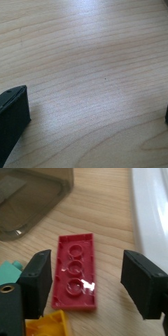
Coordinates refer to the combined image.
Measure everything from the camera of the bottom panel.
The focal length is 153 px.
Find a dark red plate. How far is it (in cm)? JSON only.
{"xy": [77, 271], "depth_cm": 12.3}
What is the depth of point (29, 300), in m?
0.071
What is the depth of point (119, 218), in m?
0.158
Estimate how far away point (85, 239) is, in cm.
13.7
